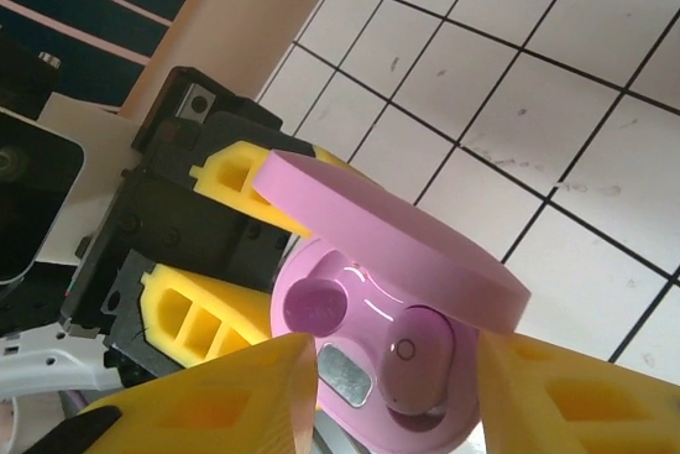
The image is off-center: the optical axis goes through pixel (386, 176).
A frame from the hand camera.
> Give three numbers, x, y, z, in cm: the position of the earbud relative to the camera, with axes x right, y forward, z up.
(0.7, 9.9, -3.4)
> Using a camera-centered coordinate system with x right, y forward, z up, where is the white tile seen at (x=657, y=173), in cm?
(18.6, 33.3, 0.1)
